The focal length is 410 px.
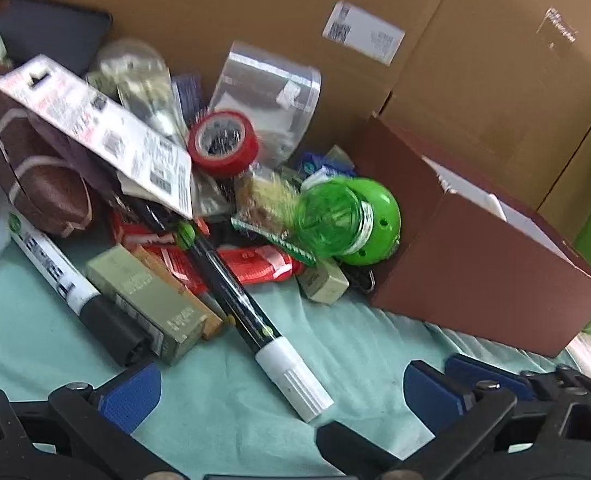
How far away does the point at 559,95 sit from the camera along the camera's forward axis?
45.0 centimetres

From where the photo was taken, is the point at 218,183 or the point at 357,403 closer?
the point at 357,403

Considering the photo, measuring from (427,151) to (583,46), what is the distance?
0.301 metres

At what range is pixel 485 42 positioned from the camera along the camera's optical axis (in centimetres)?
39.4

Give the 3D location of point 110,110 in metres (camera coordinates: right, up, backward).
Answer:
(-0.112, 0.081, -0.222)

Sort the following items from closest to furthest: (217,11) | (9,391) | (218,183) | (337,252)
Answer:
(9,391) < (337,252) < (218,183) < (217,11)

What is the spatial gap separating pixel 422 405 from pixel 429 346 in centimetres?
19.3

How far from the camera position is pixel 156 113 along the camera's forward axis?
0.274m

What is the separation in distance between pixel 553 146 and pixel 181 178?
0.534 m

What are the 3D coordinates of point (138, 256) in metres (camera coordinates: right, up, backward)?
(-0.084, -0.008, -0.206)

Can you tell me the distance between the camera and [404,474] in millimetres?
60

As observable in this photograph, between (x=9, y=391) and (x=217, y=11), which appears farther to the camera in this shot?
(x=217, y=11)

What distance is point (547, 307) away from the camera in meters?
0.334

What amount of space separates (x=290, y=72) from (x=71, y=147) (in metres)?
0.200

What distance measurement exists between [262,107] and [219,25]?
0.110m

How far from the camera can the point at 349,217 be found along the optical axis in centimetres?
24.5

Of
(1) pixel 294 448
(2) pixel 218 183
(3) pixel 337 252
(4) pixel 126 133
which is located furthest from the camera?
(2) pixel 218 183

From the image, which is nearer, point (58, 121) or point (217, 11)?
point (58, 121)

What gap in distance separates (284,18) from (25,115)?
26.5 centimetres

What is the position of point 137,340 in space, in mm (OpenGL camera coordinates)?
(-67, -42, -160)

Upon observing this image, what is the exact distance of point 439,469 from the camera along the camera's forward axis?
0.061 metres

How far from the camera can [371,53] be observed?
0.389m

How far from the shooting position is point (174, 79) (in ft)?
1.100
